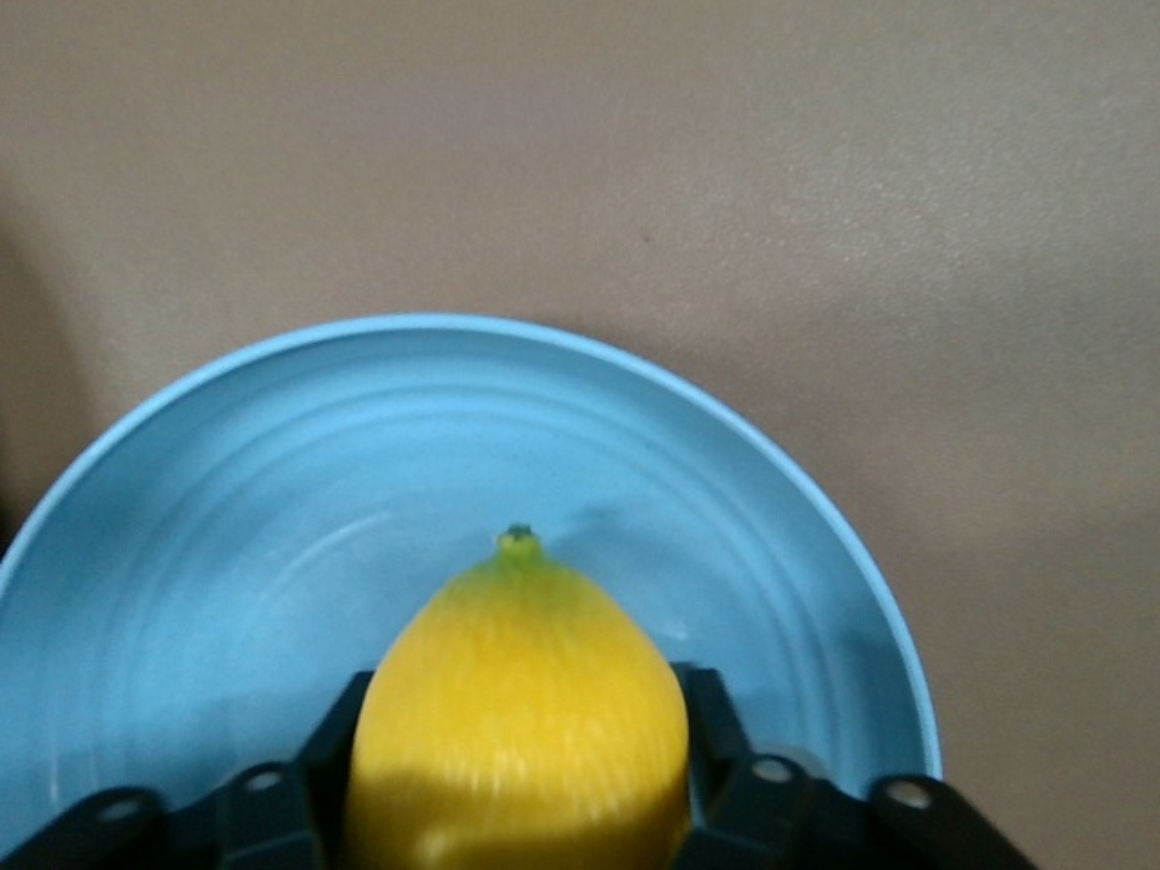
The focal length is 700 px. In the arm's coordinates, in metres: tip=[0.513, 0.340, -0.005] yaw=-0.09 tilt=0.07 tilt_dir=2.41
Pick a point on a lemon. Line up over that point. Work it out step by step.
Lemon: pixel (521, 738)
Where the gripper would land: (538, 693)
Gap right in the image: about 0.005 m (measured in the arm's xy plane; from this camera angle, the point appears left of the landing spot)
Gap up in the image: about 0.021 m (measured in the arm's xy plane; from this camera angle, the point appears below the landing spot)
Image right, in the arm's axes = (cos(yaw), sin(yaw)) = (cos(-0.09), sin(-0.09)) = (0.996, -0.090)
Image up, in the arm's axes = (-sin(yaw), cos(yaw)) = (0.090, 0.996)
Move = gap right * image right + gap up * image up = 0.005 * (0.996, -0.090) + 0.021 * (0.090, 0.996) = (0.007, 0.020) m
Target = tip + move = (0.513, 0.340) + (0.007, 0.020) = (0.520, 0.360) m
Length of the move = sqrt(0.007^2 + 0.020^2) = 0.021 m
Lined up before moving (within 0.02 m)? 0.021 >= 0.02, so no
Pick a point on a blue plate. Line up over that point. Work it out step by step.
Blue plate: pixel (236, 551)
Where the gripper would land: (538, 693)
Gap right in the image: about -0.065 m
Gap up in the image: about 0.035 m
Image right, in the arm's axes = (cos(yaw), sin(yaw)) = (cos(-0.09), sin(-0.09)) = (0.996, -0.090)
Image up, in the arm's axes = (-sin(yaw), cos(yaw)) = (0.090, 0.996)
Move = gap right * image right + gap up * image up = -0.065 * (0.996, -0.090) + 0.035 * (0.090, 0.996) = (-0.062, 0.041) m
Target = tip + move = (0.513, 0.340) + (-0.062, 0.041) = (0.451, 0.381) m
Length of the move = sqrt((-0.062)^2 + 0.041^2) = 0.074 m
Lined up before moving (within 0.02 m)? 0.074 >= 0.02, so no
